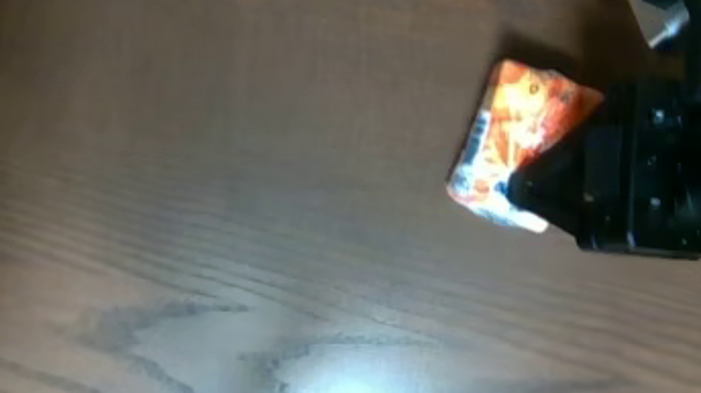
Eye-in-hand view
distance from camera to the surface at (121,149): 37.2 cm.
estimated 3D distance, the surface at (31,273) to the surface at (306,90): 19.6 cm.
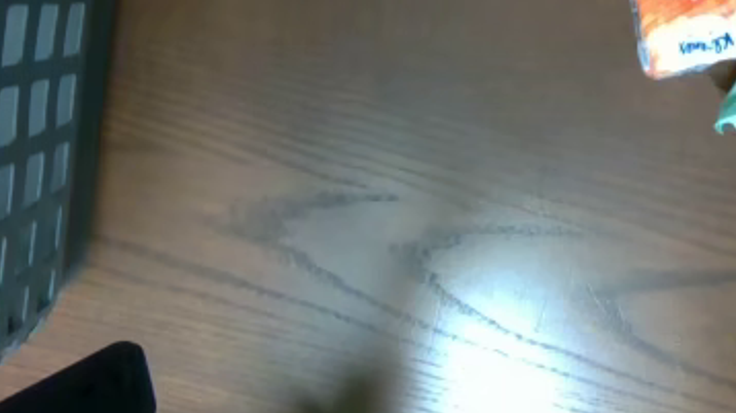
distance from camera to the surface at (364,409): 43.0 cm.
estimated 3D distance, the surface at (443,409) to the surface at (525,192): 14.7 cm.
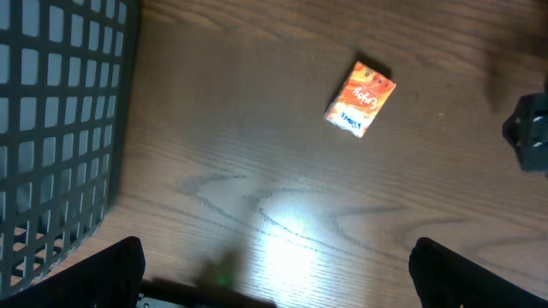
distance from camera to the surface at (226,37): 35.3 cm.
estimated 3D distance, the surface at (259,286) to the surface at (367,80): 32.4 cm.
